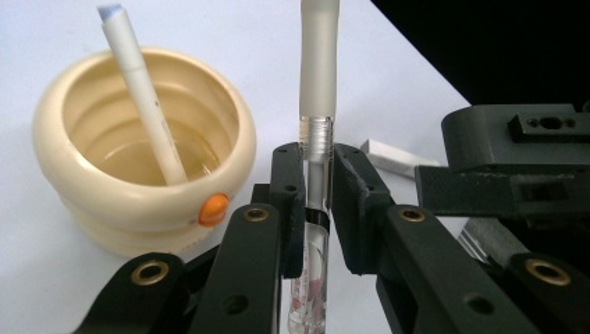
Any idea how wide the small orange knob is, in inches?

0.5 inches

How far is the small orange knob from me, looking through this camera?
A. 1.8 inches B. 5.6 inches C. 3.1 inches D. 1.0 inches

B. 5.6 inches

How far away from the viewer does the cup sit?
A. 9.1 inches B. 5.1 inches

B. 5.1 inches

